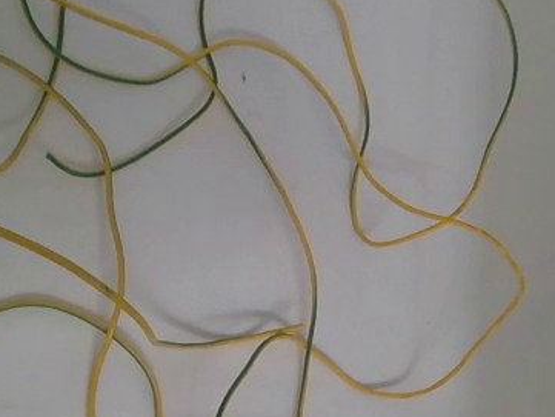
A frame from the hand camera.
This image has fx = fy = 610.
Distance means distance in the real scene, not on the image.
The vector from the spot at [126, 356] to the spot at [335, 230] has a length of 0.096 meters.
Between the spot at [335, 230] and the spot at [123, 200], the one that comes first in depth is the spot at [123, 200].
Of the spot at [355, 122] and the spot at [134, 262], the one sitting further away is the spot at [355, 122].
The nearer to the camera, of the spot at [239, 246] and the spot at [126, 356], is the spot at [126, 356].
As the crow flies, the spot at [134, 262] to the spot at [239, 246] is 0.039 meters.
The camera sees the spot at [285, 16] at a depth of 0.238 meters.
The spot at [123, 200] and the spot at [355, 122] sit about 0.107 meters from each other.
